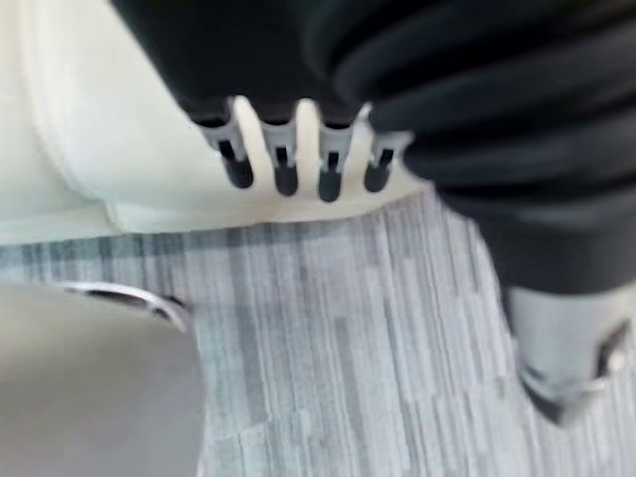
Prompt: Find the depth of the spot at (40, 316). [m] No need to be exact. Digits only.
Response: 0.14

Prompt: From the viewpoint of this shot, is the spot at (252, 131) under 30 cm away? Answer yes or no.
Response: Yes

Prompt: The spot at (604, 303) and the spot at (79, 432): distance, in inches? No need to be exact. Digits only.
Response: 9

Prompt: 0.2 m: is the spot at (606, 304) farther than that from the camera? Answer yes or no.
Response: No

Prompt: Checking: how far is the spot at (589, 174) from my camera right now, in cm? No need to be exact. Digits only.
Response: 8

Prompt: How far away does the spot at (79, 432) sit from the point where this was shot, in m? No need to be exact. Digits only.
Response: 0.13

